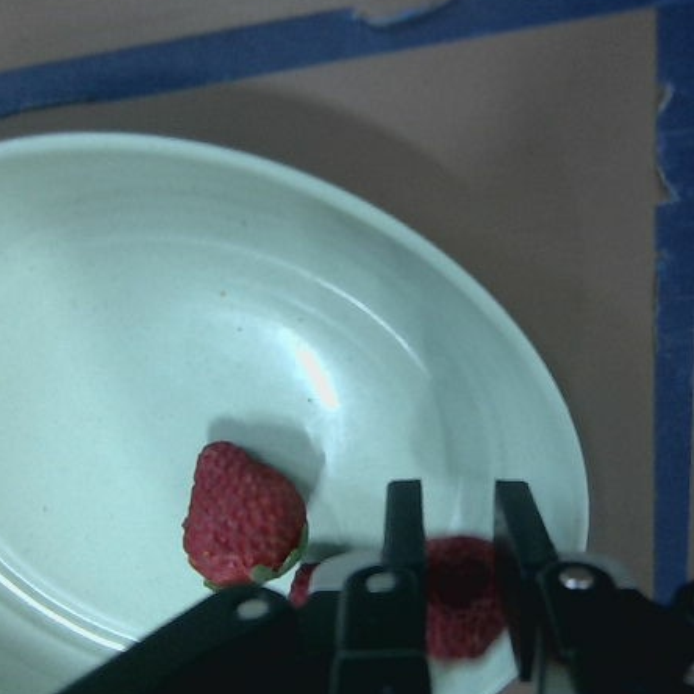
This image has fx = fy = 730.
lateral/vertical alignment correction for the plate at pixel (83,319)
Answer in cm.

9.1 centimetres left, 4.1 centimetres up

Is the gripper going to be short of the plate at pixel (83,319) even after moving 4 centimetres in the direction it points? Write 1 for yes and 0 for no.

0

